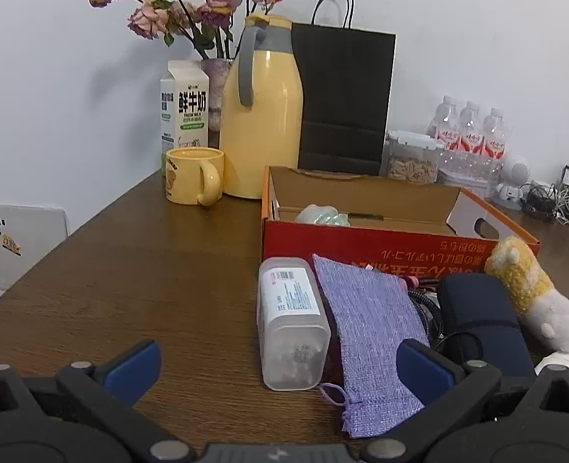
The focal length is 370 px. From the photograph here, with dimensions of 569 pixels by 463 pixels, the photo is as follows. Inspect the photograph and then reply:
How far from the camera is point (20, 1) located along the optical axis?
69.1cm

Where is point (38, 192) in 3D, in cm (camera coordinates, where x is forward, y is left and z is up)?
(91.2, 72.3, 12.6)

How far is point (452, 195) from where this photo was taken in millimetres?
571

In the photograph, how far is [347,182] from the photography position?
561 millimetres

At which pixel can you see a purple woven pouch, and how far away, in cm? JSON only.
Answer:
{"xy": [373, 326], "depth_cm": 24.6}

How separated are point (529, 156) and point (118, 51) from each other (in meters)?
1.061

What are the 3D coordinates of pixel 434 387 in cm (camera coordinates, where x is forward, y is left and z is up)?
(10.6, -4.9, -5.0)

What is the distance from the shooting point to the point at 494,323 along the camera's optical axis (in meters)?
0.261

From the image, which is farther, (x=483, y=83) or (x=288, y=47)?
(x=483, y=83)

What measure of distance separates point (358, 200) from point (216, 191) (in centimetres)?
21.9

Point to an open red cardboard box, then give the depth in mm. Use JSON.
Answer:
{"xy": [382, 245], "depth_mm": 354}

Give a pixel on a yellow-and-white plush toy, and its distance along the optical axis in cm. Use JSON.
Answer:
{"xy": [533, 297], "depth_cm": 30.0}

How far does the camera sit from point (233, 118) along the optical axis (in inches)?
22.68

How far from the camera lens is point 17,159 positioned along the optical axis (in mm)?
874

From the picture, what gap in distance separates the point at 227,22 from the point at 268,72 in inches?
5.77

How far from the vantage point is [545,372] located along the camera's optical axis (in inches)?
3.08

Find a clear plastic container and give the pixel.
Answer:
[291, 320]

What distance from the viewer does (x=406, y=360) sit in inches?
5.02

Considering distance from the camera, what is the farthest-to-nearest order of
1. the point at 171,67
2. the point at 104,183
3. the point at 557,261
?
the point at 104,183 > the point at 171,67 > the point at 557,261

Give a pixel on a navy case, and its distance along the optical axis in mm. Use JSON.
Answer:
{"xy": [480, 316], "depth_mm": 269}

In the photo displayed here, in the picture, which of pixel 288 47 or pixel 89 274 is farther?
pixel 288 47

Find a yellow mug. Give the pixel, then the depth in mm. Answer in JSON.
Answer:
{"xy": [193, 175], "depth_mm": 549}

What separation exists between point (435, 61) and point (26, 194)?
3.826ft
